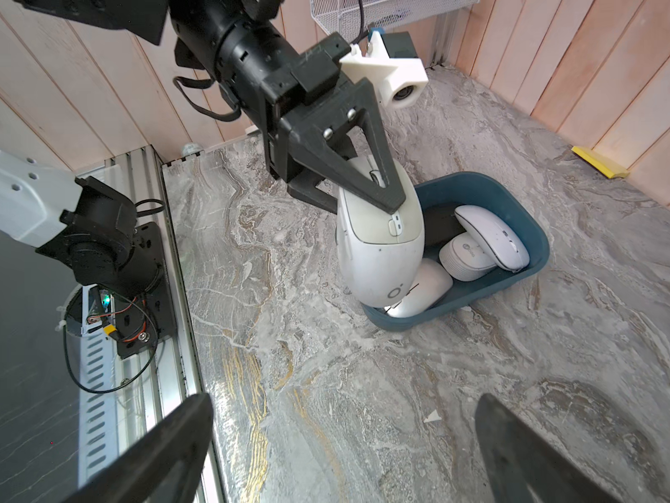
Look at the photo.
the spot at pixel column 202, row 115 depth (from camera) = 24.1 in
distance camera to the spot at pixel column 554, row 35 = 19.4 in
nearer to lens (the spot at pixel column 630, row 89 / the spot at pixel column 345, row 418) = The spot at pixel column 345, row 418
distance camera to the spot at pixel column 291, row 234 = 17.8 in
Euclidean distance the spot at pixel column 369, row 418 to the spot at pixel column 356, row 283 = 6.9 in
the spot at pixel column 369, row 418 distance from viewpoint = 12.2 in
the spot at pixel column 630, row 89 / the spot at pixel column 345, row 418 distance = 24.6 in
